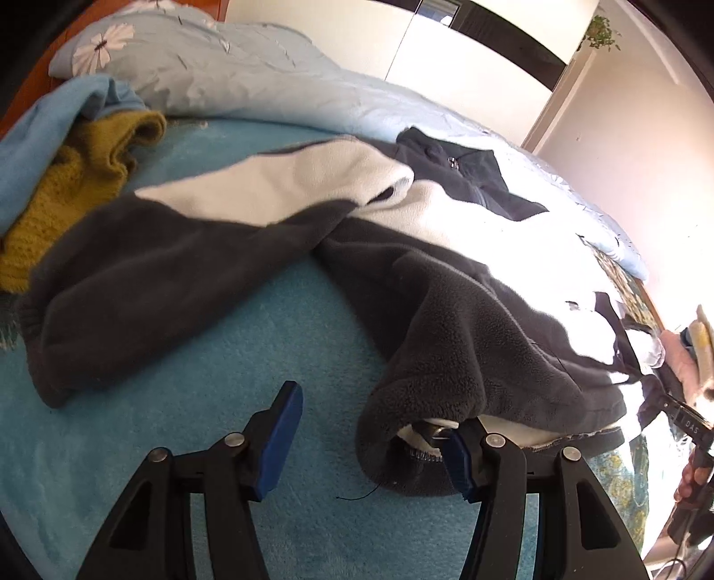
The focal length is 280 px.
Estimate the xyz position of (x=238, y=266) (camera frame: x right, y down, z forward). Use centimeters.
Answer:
(-7.2, -2.8, 14.9)

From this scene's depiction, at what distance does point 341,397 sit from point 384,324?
5.0 cm

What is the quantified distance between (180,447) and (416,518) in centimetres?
11.2

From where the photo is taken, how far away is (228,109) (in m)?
0.314

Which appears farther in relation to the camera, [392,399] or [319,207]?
[319,207]

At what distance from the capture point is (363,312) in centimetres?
16.5

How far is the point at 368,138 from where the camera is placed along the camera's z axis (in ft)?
1.246

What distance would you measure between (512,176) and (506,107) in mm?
1460

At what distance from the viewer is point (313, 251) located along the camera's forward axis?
185mm

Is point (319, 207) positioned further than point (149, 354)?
Yes

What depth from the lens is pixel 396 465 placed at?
0.107 meters

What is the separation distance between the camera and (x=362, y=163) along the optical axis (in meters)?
0.201

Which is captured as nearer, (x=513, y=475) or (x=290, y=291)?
(x=513, y=475)

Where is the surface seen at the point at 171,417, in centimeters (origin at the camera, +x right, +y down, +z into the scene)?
(-8.7, 4.8, 9.7)

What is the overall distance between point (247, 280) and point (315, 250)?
0.056m

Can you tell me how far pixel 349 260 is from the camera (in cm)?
16.8

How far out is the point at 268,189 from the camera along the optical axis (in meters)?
0.199

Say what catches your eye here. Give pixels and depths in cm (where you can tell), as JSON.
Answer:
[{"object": "light blue garment", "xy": [35, 147]}, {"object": "turquoise blanket", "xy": [201, 401], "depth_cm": 10.8}]
